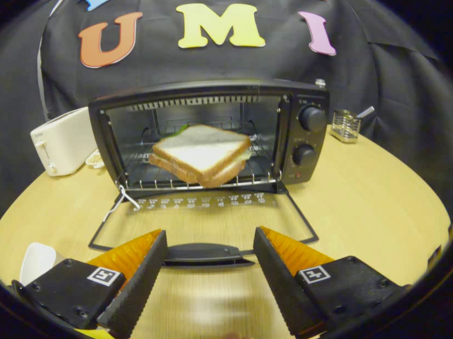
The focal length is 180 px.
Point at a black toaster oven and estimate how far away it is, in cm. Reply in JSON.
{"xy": [304, 137], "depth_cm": 22.8}
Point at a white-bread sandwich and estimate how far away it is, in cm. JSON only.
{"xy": [200, 153], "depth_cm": 22.7}
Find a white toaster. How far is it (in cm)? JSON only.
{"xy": [63, 143], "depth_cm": 32.9}
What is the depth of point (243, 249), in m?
0.19
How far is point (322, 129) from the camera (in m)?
0.22
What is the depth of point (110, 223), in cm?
24.4
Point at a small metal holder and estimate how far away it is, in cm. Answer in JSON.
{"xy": [345, 124], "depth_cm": 43.2}
